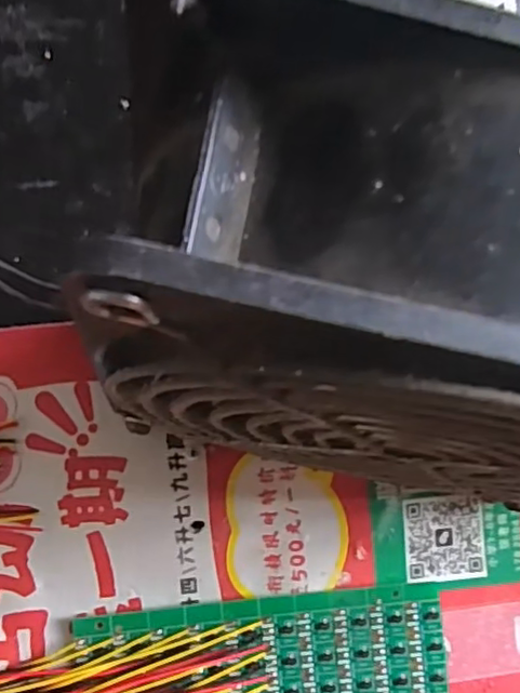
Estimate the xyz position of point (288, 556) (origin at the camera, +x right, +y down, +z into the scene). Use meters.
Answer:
(0.008, 0.059, 0.184)

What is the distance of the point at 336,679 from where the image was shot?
177 millimetres

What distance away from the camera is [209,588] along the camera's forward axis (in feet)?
0.590

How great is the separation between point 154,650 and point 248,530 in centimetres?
4.1

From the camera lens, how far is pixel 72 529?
0.174 metres

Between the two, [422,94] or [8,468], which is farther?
[8,468]

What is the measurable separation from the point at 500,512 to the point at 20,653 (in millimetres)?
140

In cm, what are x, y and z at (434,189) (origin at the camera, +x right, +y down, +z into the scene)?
(1.9, -1.7, 7.9)

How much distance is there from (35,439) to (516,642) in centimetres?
14.8

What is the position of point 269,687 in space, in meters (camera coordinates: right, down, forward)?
(0.003, 0.093, 0.174)

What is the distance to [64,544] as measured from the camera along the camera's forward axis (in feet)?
0.569

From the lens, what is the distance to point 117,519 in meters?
0.176

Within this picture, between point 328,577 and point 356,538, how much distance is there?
1.3 cm

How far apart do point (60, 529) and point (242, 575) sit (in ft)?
0.170

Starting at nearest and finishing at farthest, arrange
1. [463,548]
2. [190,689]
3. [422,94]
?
[422,94] < [190,689] < [463,548]

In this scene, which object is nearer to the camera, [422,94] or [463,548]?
[422,94]

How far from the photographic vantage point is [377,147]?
3.26 inches

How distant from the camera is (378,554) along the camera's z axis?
18.6cm

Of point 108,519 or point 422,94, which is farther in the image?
point 108,519

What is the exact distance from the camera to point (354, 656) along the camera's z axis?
178 mm

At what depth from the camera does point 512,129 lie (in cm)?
8.0

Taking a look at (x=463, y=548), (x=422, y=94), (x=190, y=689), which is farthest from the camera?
(x=463, y=548)
